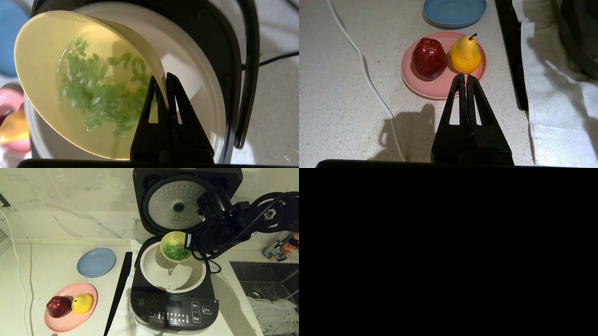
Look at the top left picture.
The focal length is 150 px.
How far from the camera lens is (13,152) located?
0.451 m

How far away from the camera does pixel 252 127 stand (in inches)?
10.44

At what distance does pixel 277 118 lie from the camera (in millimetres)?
256

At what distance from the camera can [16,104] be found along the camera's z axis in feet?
1.356

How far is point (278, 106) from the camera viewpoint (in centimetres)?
25.3

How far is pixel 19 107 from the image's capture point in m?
0.412

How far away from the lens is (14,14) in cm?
37.7

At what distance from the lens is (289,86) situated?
244mm
